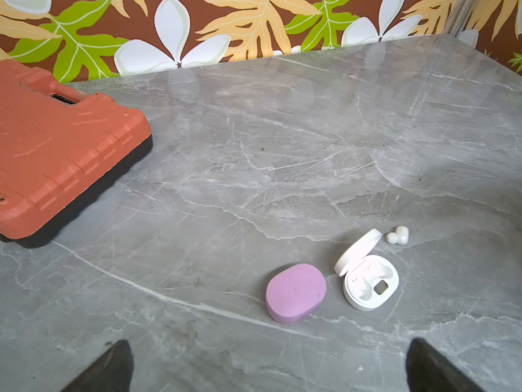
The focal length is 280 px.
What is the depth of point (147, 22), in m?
0.50
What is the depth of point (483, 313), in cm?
27.5
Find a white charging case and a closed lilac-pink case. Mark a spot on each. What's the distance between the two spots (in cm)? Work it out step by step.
White charging case: at (370, 281), depth ~ 27.0 cm
Closed lilac-pink case: at (295, 292), depth ~ 25.1 cm
Offset in the image plane ~ 7.5 cm
Depth offset = 27.0 - 25.1 = 1.9 cm
Distance = sqrt(offset in the image plane**2 + depth offset**2) = sqrt(7.5**2 + 1.9**2) = 7.7 cm
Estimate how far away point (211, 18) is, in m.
0.53
